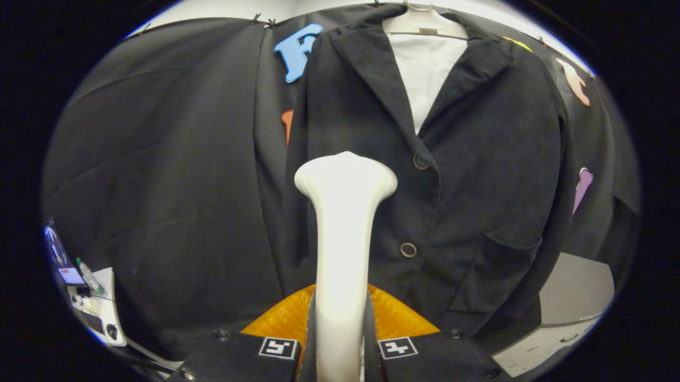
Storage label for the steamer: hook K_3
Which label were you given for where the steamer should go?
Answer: Hook K_3
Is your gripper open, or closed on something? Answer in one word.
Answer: Closed
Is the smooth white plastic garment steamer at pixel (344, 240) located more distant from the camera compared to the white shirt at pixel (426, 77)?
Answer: nope
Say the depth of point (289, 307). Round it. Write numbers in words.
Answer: ten centimetres
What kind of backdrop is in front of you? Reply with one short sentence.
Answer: The backdrop is a black curtain in an indoor space.
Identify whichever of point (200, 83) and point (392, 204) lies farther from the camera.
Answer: point (200, 83)
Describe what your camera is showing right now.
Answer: A gripper with orange fingers holds a smooth white object with a wide head in front of a dark jacket and white garment on a hanger, with colorful letters on the black curtain behind.
